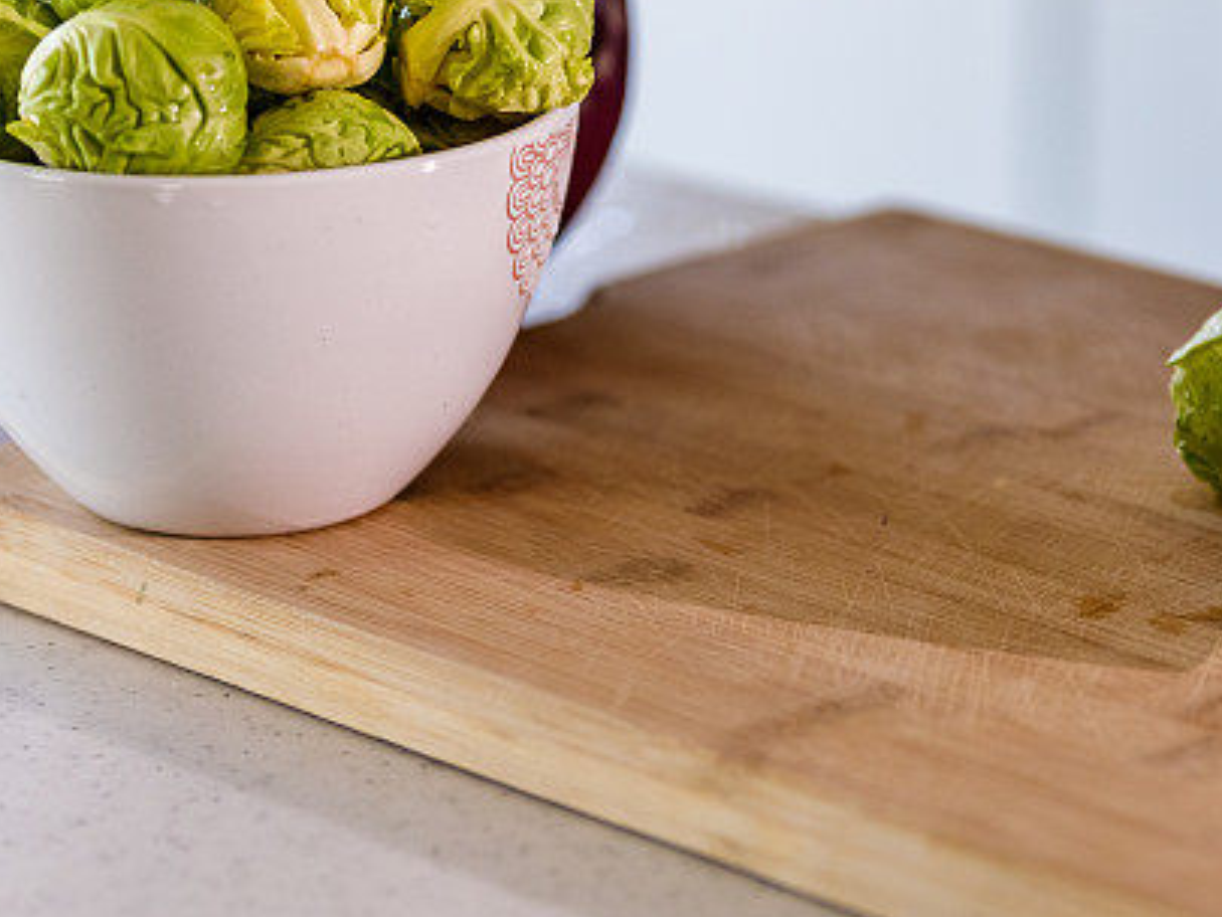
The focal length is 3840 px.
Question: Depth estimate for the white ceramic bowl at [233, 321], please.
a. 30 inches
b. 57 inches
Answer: a.

